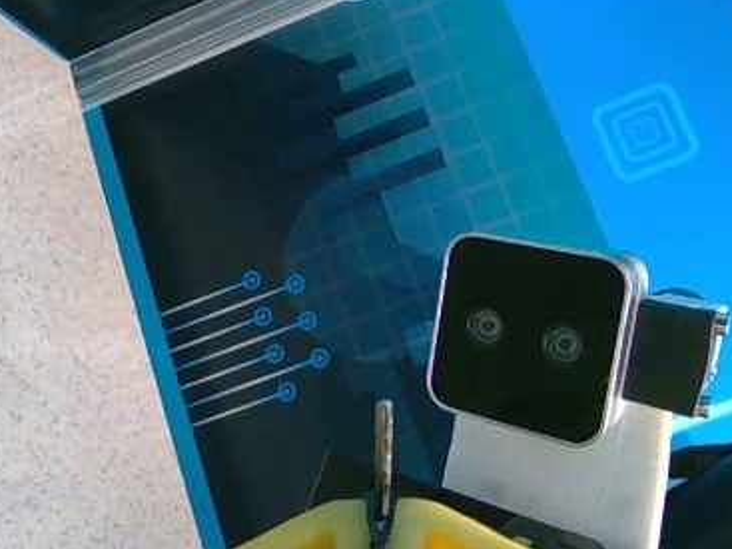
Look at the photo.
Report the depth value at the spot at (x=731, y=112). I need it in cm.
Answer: 67.6
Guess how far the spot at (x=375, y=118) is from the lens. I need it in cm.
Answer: 74.1
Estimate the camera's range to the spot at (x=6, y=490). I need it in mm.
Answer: 436
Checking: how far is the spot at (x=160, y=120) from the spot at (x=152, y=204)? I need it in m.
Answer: 0.087
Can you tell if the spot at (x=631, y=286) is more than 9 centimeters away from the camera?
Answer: yes
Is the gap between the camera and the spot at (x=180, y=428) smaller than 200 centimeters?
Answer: yes
